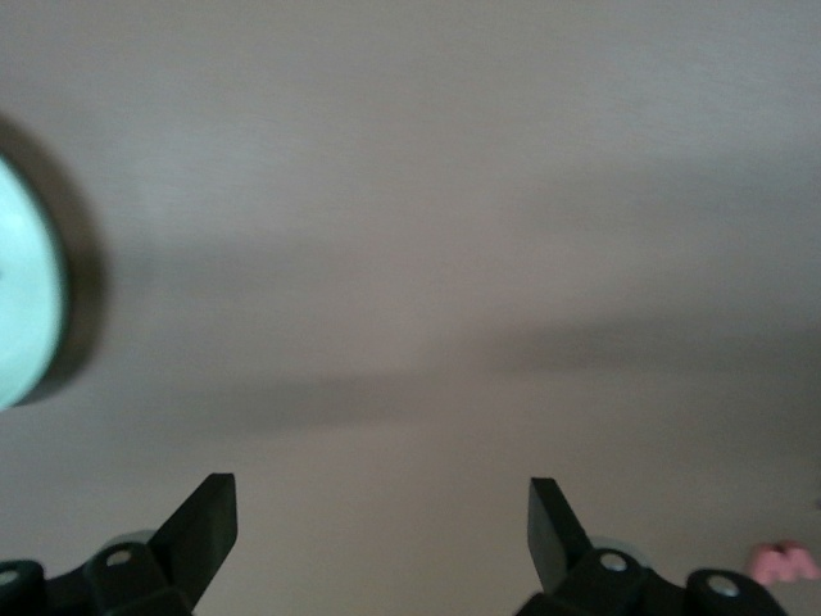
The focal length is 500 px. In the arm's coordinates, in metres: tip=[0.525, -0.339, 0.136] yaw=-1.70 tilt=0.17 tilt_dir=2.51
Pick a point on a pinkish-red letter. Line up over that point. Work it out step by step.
Pinkish-red letter: at (785, 560)
Spot straight below the gripper: (416, 360)
Gap right in the image: about 0.233 m
Gap up in the image: about -0.129 m
Image right, in the arm's axes = (cos(yaw), sin(yaw)) = (cos(-1.70), sin(-1.70)) = (-0.129, -0.992)
Image up, in the arm's axes = (-sin(yaw), cos(yaw)) = (0.992, -0.129)
Move = gap right * image right + gap up * image up = 0.233 * (-0.129, -0.992) + (-0.129) * (0.992, -0.129) = (-0.158, -0.214) m
Goal = tip + move = (0.525, -0.339) + (-0.158, -0.214) = (0.367, -0.553) m
Length of the move = sqrt((-0.158)^2 + (-0.214)^2) = 0.266 m
Lined up before the move (within 0.02 m)? 0.266 >= 0.02, so no
